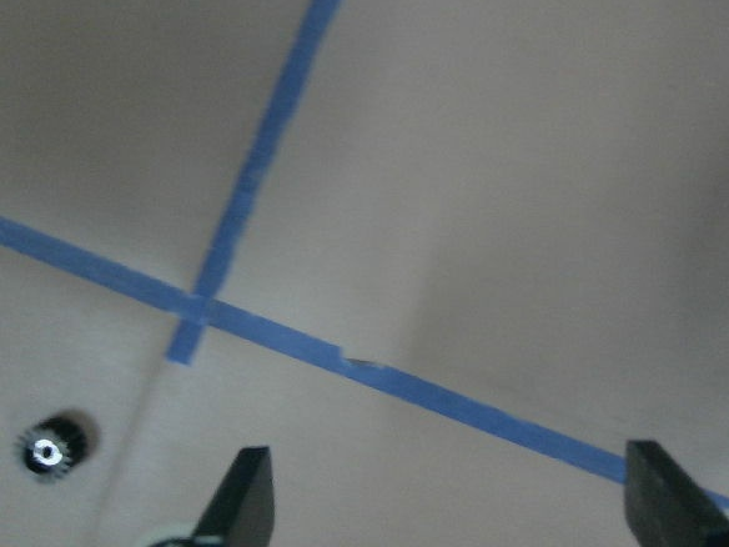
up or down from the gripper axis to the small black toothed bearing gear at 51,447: down
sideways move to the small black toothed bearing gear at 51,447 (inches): left 5.6
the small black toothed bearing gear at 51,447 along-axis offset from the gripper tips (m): 0.052
